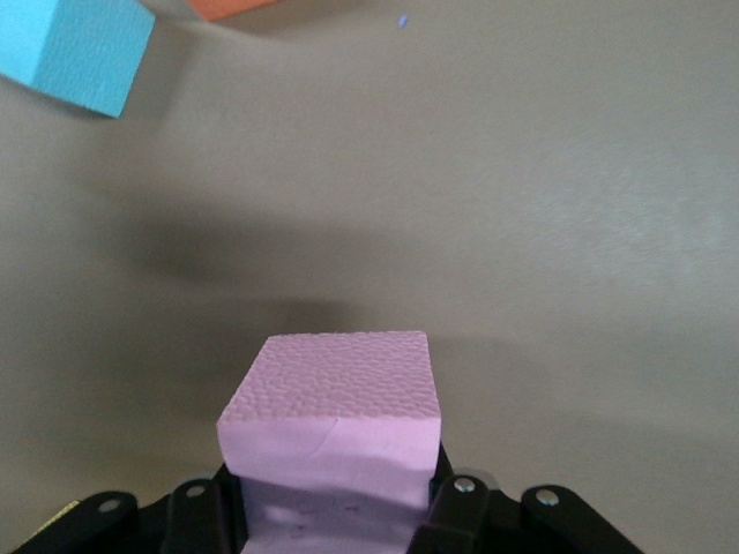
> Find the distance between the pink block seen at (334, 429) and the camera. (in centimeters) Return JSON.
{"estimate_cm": 11.4}
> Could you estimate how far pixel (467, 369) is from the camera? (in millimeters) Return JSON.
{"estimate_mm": 246}
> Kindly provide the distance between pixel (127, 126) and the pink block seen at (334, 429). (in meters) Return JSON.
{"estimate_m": 0.230}
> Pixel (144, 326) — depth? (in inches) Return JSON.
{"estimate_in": 10.5}
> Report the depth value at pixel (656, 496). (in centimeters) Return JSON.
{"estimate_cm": 24.0}
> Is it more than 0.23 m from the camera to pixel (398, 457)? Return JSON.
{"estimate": false}
